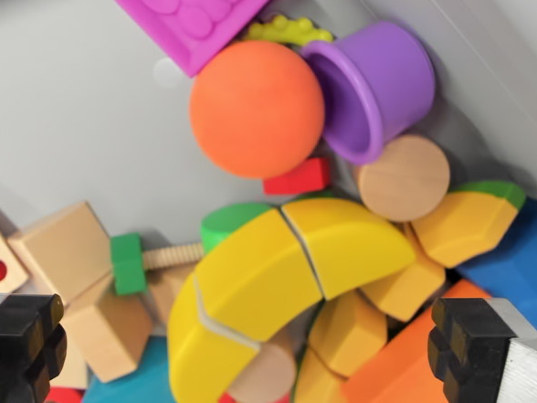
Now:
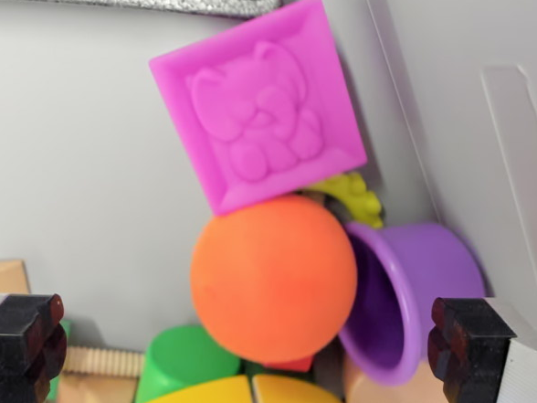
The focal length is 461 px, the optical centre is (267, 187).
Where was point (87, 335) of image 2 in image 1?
[155, 242]
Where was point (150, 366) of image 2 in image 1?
[205, 233]
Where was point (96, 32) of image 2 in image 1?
out of view
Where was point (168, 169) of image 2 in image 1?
[159, 82]
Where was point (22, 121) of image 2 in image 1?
[40, 89]
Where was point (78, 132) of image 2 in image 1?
[82, 80]
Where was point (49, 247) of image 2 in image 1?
[100, 182]
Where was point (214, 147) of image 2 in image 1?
[166, 22]
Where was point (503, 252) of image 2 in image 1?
[410, 0]
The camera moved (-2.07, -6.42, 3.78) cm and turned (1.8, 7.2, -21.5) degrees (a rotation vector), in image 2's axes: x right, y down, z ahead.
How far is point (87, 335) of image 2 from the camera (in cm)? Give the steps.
Same point in image 1: (155, 242)
Lens distortion: small
Corrected for the turn = (155, 242) rotated by (-1.8, -7.2, 21.5) degrees = (76, 201)
Shift in y = 201 - 335 = -134 px
Pixels from centre = 201 - 187 = 14 px
Depth = (focal length * move down - pixels from centre * move ahead) / shift = (461 * (-6.42) - 14 * 3.78) / (-134) = (-2959.62 - 52.92) / (-134) = -3012.54 / (-134) = 22.5 cm
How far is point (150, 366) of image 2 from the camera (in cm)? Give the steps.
Same point in image 1: (205, 233)
Lens distortion: small
Corrected for the turn = (205, 233) rotated by (-1.8, -7.2, 21.5) degrees = (130, 211)
Shift in y = 211 - 366 = -155 px
Pixels from centre = 211 - 187 = 24 px
Depth = (focal length * move down - pixels from centre * move ahead) / shift = (461 * (-6.42) - 24 * 3.78) / (-155) = (-2959.62 - 90.72) / (-155) = -3050.34 / (-155) = 19.7 cm
